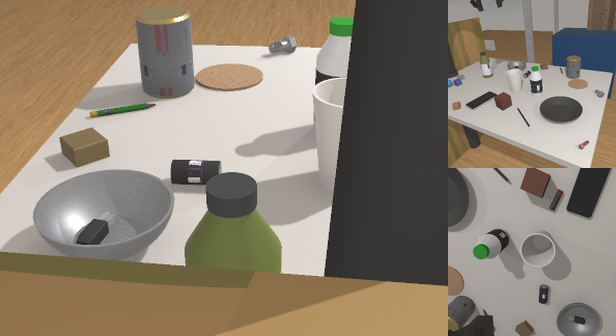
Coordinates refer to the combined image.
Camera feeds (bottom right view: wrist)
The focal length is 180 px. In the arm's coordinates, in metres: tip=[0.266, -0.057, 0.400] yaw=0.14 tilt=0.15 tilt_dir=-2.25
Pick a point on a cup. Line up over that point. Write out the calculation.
Cup: at (538, 249)
Where the gripper would land: (559, 228)
Offset right in the image ≈ -0.054 m
Offset up in the image ≈ -0.055 m
Image right, in the arm's axes = (cos(yaw), sin(yaw)) = (cos(0.14), sin(0.14)) = (0.990, 0.140)
Image up, in the arm's axes = (-sin(yaw), cos(yaw)) = (-0.140, 0.990)
Move = offset right × image right + offset up × image up = -0.054 × (0.990, 0.140) + (-0.055) × (-0.140, 0.990) = (-0.046, -0.062) m
New position = tip + move = (0.266, -0.057) + (-0.046, -0.062) = (0.220, -0.119) m
Length of the move = √((-0.046)² + (-0.062)²) = 0.077 m
Lined up before the move (within 0.02 m)? 0.077 ≥ 0.02, so no
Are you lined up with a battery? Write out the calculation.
Battery: at (556, 200)
Where the gripper would land: (559, 228)
Offset right in the image ≈ -0.007 m
Offset up in the image ≈ 0.071 m
Image right, in the arm's axes = (cos(yaw), sin(yaw)) = (cos(0.14), sin(0.14)) = (0.990, 0.140)
Image up, in the arm's axes = (-sin(yaw), cos(yaw)) = (-0.140, 0.990)
Move = offset right × image right + offset up × image up = -0.007 × (0.990, 0.140) + 0.071 × (-0.140, 0.990) = (-0.017, 0.069) m
New position = tip + move = (0.266, -0.057) + (-0.017, 0.069) = (0.249, 0.012) m
Length of the move = √((-0.017)² + 0.069²) = 0.071 m
Lined up (within 0.02 m)? 0.071 ≥ 0.02, so no
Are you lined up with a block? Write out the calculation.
Block: at (535, 182)
Where the gripper would land: (559, 228)
Offset right in the image ≈ -0.052 m
Offset up in the image ≈ 0.108 m
Image right, in the arm's axes = (cos(yaw), sin(yaw)) = (cos(0.14), sin(0.14)) = (0.990, 0.140)
Image up, in the arm's axes = (-sin(yaw), cos(yaw)) = (-0.140, 0.990)
Move = offset right × image right + offset up × image up = -0.052 × (0.990, 0.140) + 0.108 × (-0.140, 0.990) = (-0.067, 0.100) m
New position = tip + move = (0.266, -0.057) + (-0.067, 0.100) = (0.199, 0.043) m
Length of the move = √((-0.067)² + 0.100²) = 0.120 m
Lined up (within 0.02 m)? 0.120 ≥ 0.02, so no
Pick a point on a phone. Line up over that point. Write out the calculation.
Phone: at (587, 189)
Where the gripper would land: (559, 228)
Offset right in the image ≈ 0.066 m
Offset up in the image ≈ 0.094 m
Image right, in the arm's axes = (cos(yaw), sin(yaw)) = (cos(0.14), sin(0.14)) = (0.990, 0.140)
Image up, in the arm's axes = (-sin(yaw), cos(yaw)) = (-0.140, 0.990)
Move = offset right × image right + offset up × image up = 0.066 × (0.990, 0.140) + 0.094 × (-0.140, 0.990) = (0.052, 0.102) m
New position = tip + move = (0.266, -0.057) + (0.052, 0.102) = (0.318, 0.045) m
Length of the move = √(0.052² + 0.102²) = 0.114 m
Lined up before the move (within 0.02 m)? 0.114 ≥ 0.02, so no
